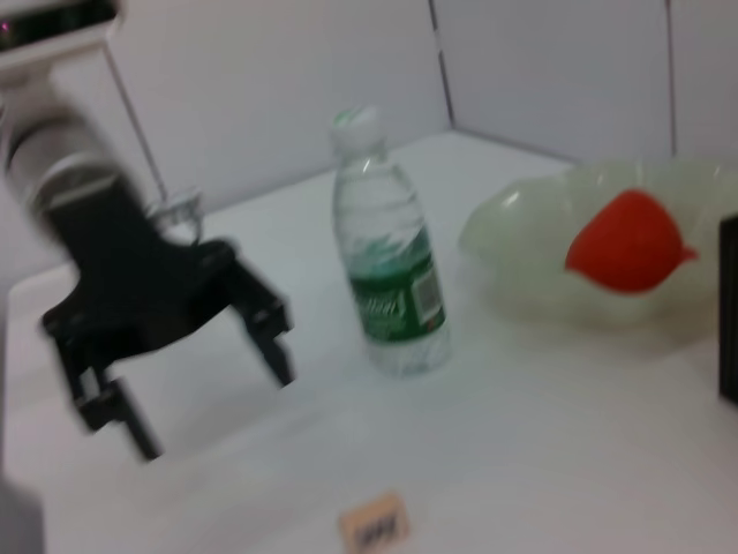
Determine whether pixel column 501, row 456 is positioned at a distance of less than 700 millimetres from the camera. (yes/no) yes
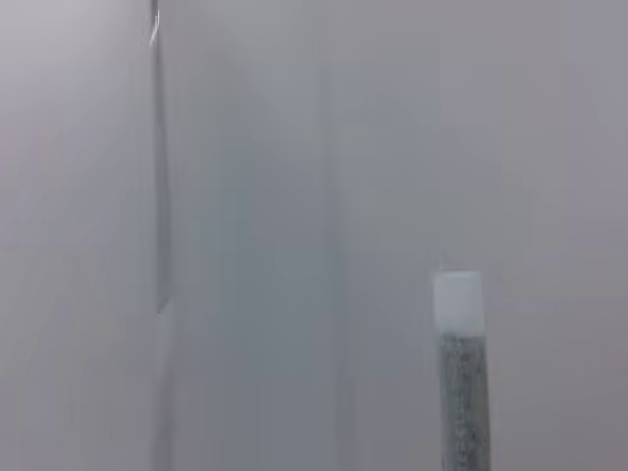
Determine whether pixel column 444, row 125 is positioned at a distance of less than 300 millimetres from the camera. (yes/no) no
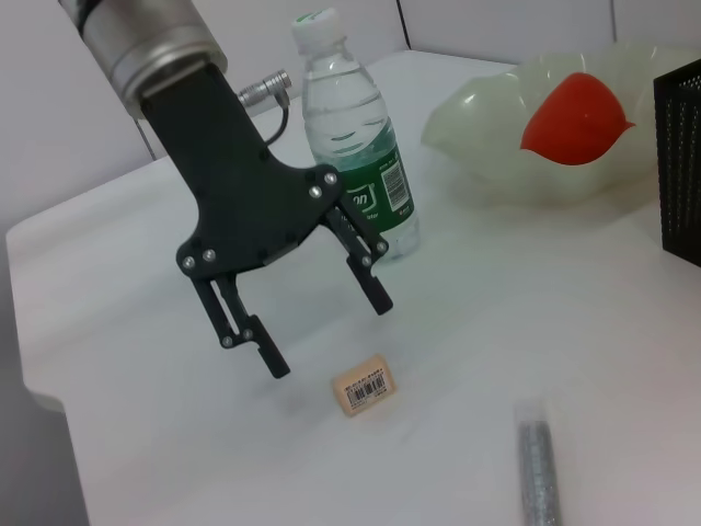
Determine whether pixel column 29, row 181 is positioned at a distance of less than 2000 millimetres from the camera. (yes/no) yes
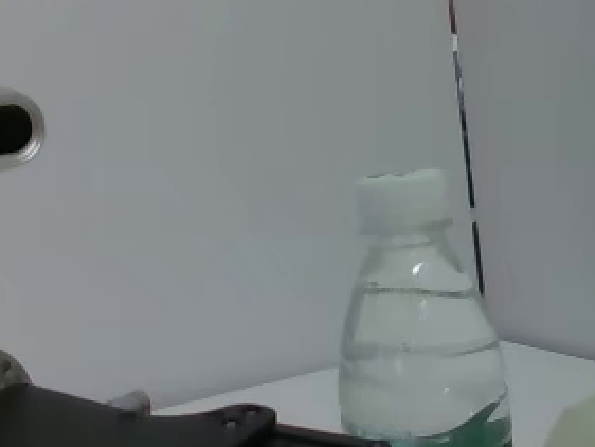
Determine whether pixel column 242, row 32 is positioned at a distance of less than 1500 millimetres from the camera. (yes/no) yes
